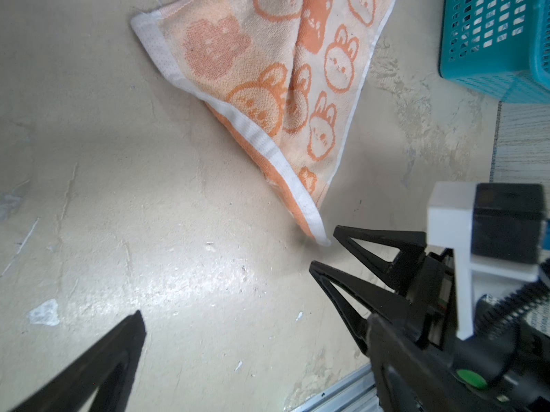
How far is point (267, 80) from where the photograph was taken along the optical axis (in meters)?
0.205

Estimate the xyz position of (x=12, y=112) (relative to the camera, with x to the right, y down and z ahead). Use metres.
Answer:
(-0.155, -0.052, 0.122)

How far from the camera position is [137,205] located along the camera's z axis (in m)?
0.164

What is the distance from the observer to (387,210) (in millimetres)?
337

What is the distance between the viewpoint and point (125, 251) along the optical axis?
16.4cm

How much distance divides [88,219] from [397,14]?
402 millimetres

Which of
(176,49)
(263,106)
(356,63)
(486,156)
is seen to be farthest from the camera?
(486,156)

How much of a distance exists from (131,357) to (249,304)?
0.497ft

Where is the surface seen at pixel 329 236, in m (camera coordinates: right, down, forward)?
(0.062, 0.033, 0.278)

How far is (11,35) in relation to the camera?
117 mm

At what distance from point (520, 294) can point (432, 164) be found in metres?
0.303

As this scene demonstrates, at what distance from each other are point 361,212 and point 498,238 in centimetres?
18.0

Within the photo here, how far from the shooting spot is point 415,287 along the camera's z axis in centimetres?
18.8

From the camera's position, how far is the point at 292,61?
220 millimetres

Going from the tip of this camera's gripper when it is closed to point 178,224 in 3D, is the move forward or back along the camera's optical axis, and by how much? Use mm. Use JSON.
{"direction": "forward", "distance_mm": 87}

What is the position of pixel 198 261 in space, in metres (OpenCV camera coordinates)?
(-0.067, 0.045, 0.195)

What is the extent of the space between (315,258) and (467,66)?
32.2cm

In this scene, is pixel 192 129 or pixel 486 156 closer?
pixel 192 129

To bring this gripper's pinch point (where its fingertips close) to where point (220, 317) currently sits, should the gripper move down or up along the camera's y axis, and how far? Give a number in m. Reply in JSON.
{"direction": "down", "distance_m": 0.049}

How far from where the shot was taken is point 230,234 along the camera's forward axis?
0.209m

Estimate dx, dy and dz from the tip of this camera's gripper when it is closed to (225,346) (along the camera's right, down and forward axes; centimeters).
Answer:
(-3.9, 7.6, 12.5)

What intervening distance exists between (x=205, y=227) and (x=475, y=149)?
0.536 m

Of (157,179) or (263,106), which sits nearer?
(157,179)

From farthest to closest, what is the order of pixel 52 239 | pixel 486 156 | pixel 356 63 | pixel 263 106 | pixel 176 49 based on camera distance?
1. pixel 486 156
2. pixel 356 63
3. pixel 263 106
4. pixel 176 49
5. pixel 52 239

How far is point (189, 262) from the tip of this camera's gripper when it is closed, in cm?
11.6

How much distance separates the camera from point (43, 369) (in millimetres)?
145

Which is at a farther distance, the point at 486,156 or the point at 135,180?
the point at 486,156
